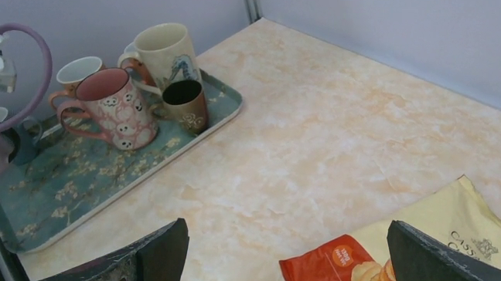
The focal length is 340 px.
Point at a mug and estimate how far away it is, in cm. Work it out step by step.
Position in the image: (109, 98)
Opposite edges: (85, 78), (121, 149)
Size in the image = sqrt((121 - 85)**2 + (149 - 78)**2) = 80 px
Real size ~ 12.6 cm
Depth = focal length * real size / size in the image = 340 * 12.6 / 80 = 53.5 cm
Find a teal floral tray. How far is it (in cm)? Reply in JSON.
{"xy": [49, 193], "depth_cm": 55.8}
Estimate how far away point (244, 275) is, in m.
0.438
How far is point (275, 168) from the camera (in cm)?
54.4
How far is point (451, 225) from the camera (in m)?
0.422
